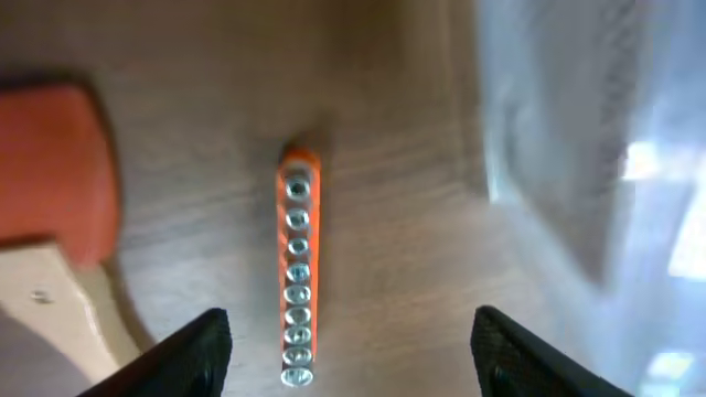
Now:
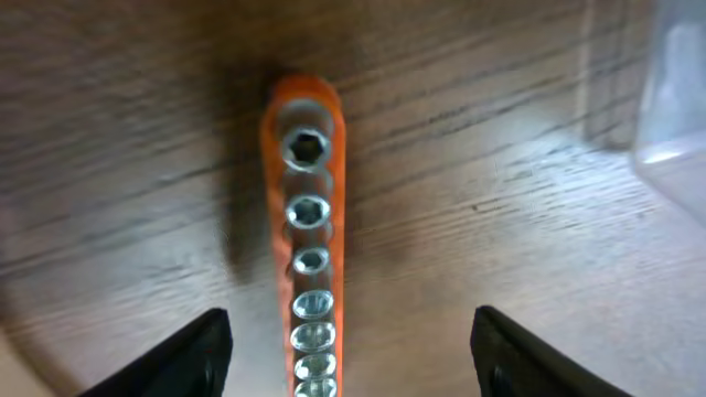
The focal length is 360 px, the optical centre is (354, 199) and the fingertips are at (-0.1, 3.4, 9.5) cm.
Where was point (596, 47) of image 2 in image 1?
[463, 139]
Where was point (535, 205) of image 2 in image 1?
[438, 227]
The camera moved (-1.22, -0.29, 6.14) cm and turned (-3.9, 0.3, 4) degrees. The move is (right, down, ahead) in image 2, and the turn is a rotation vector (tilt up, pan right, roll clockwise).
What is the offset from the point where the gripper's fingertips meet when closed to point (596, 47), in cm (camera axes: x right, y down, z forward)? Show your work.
Same point in image 1: (463, 139)
Lens distortion: small
Without the rotation = (463, 139) rotated by (3.9, -0.3, -4) degrees = (457, 106)
Shift in x = 457 − 596 = -139 px
Pixels from centre = 457 − 354 = 103 px
Depth = (focal length × move right − pixels from centre × move ahead) / shift = (360 × (-1.22) − 103 × 6.14) / (-139) = (-439.2 − 632.42) / (-139) = -1071.62 / (-139) = 7.7 cm
Right of the camera = (x − centre x) × depth / focal length = (596 − 354) × 7.7 / 360 = 5.2 cm
Down from the camera = (y − centre y) × depth / focal length = (47 − 199) × 7.7 / 360 = -3.3 cm
From the fingertips = (right, down, depth) − fingertips = (5.2, -3.3, 7.7) − (-0.1, 3.4, 9.5) = (5.3, -6.7, -1.8) cm
Would closing now pinch that exact spot? no
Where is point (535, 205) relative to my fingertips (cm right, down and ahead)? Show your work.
Same point in image 1: (438, 227)
Lens distortion: small
Without the rotation = (438, 227) rotated by (3.9, -0.3, -4) degrees = (437, 197)
Shift in x = 437 − 535 = -98 px
Pixels from centre = 437 − 354 = 83 px
Depth = (focal length × move right − pixels from centre × move ahead) / shift = (360 × (-1.22) − 83 × 6.14) / (-98) = (-439.2 − 509.62) / (-98) = -948.82 / (-98) = 9.7 cm
Right of the camera = (x − centre x) × depth / focal length = (535 − 354) × 9.7 / 360 = 4.9 cm
Down from the camera = (y − centre y) × depth / focal length = (205 − 199) × 9.7 / 360 = 0.2 cm
From the fingertips = (right, down, depth) − fingertips = (4.9, 0.2, 9.7) − (-0.1, 3.4, 9.5) = (5.0, -3.2, 0.2) cm
Would closing now pinch that exact spot? no
